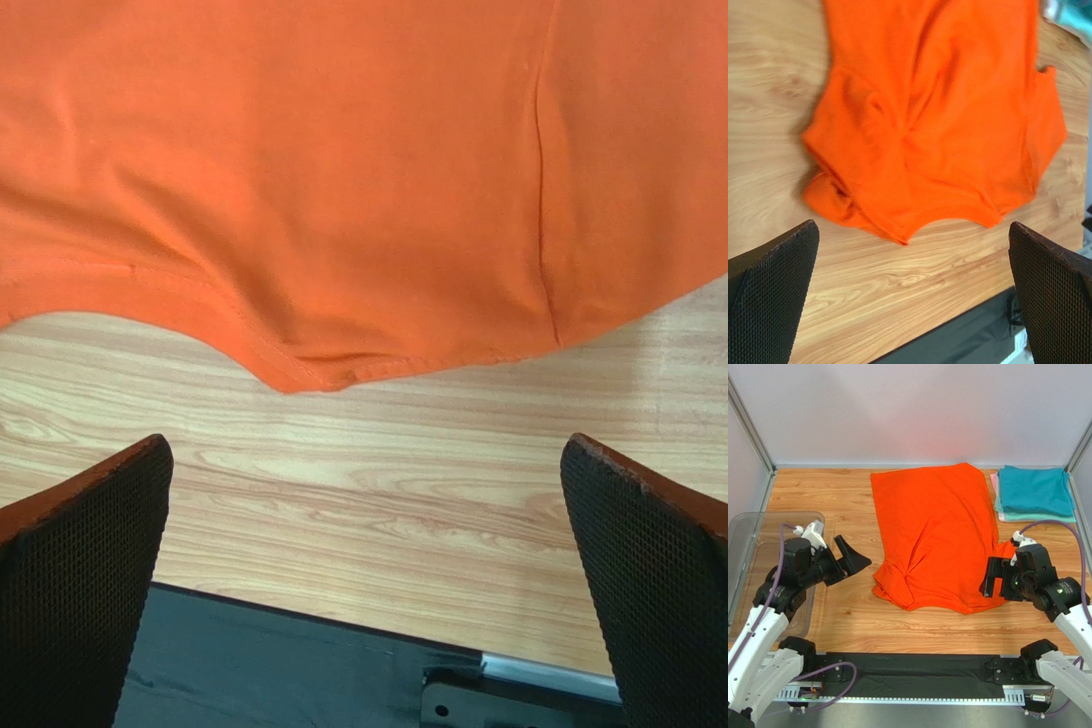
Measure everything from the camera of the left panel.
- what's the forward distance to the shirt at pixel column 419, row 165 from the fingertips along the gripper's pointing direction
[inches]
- I'd say 5.2in.
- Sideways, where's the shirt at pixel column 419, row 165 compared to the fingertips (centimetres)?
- 1.8cm to the right or so.
